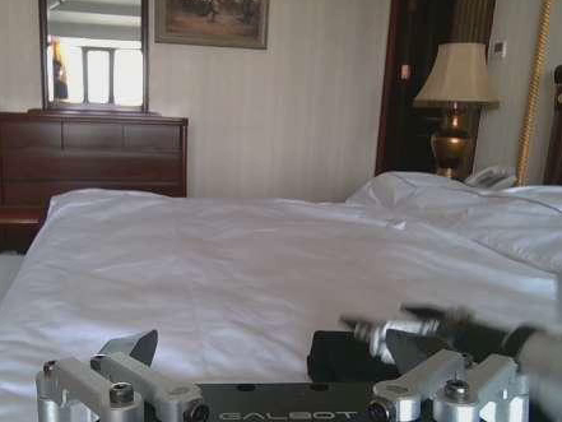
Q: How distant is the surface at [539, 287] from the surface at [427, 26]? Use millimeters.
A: Around 3242 mm, point to point.
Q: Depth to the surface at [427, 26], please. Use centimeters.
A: Approximately 379.4 cm.
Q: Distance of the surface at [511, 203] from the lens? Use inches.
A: Somewhere near 52.7 in.
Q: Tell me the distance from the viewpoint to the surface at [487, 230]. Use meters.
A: That's 1.306 m.
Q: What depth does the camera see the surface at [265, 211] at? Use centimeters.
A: The depth is 156.6 cm.
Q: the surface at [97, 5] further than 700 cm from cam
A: No
